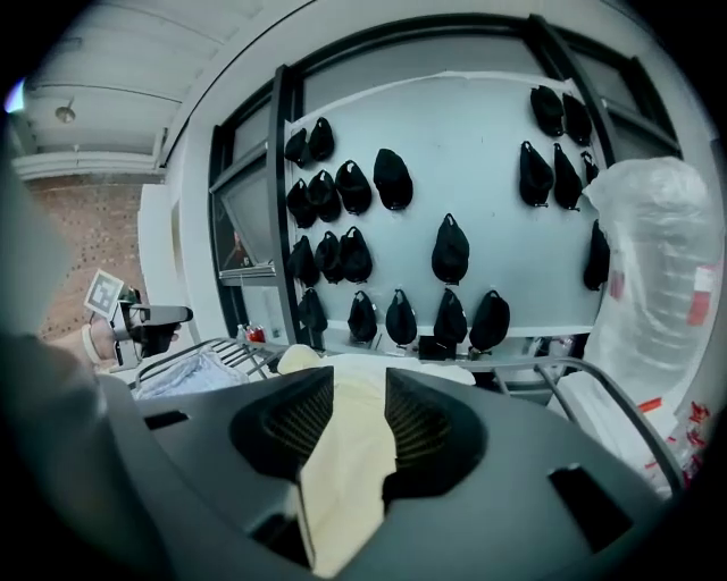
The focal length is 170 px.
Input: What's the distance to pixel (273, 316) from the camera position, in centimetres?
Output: It's about 141.1 centimetres away.
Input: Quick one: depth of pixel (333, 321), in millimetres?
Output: It's 967 millimetres away.
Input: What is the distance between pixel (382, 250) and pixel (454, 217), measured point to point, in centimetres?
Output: Best guess: 33.9 centimetres.
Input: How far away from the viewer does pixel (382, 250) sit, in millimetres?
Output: Around 766 millimetres.
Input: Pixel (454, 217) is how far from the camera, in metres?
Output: The camera is 0.611 metres from pixel (454, 217).
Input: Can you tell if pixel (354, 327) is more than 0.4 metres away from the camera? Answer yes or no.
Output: Yes
